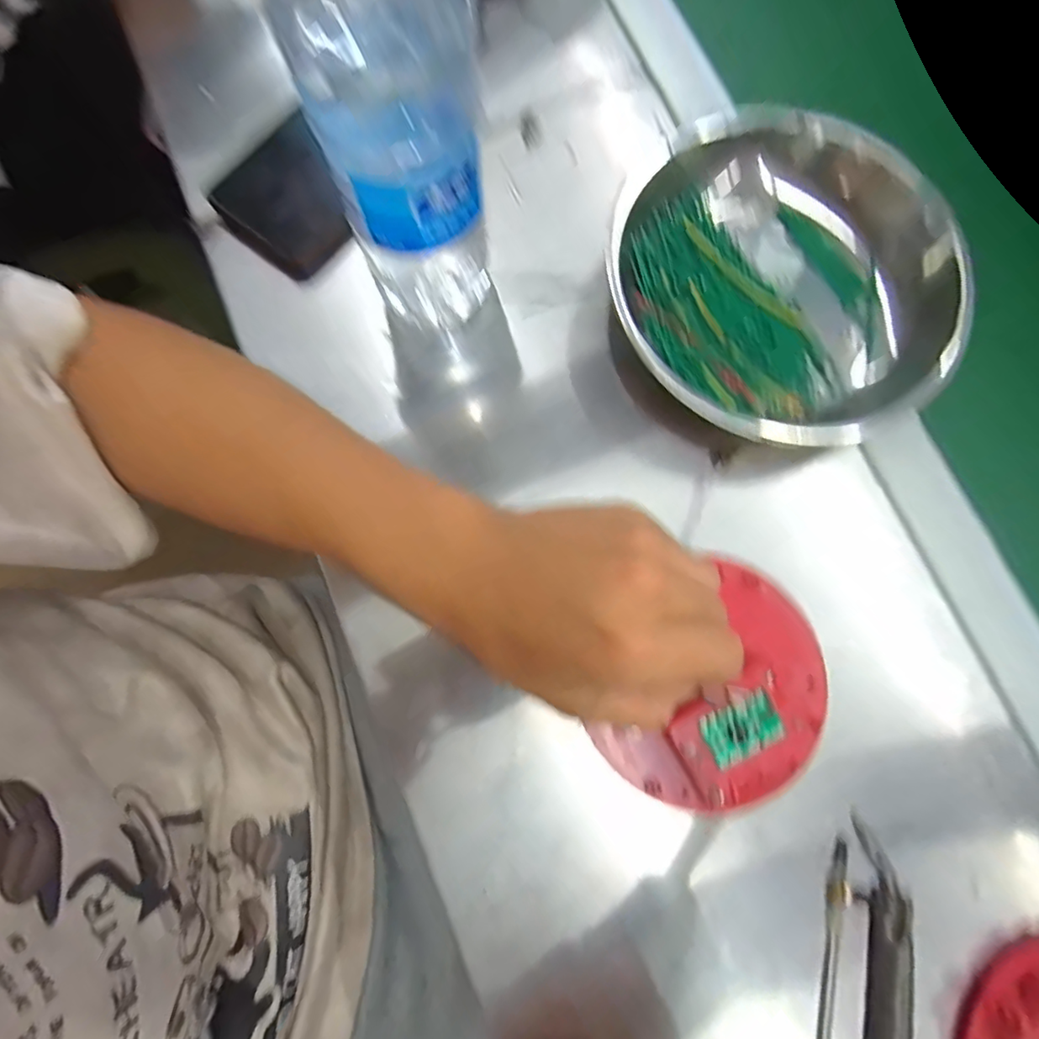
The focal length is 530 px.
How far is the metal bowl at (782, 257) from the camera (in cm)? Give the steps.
Edges: (607, 275), (973, 275)
Physical span ≈ 20.7 cm
Span in the image = 973 - 607 = 366 px
Distance = focal length × physical span / span in the image = 530 × 20.7 / 366 = 30.0 cm
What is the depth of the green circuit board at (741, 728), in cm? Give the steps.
Edges: (706, 748), (777, 710)
Physical span ≈ 3.7 cm
Span in the image = √((777 - 706)² + (748 - 710)²) = 81 px
Distance = focal length × physical span / span in the image = 530 × 3.7 / 81 = 24.2 cm
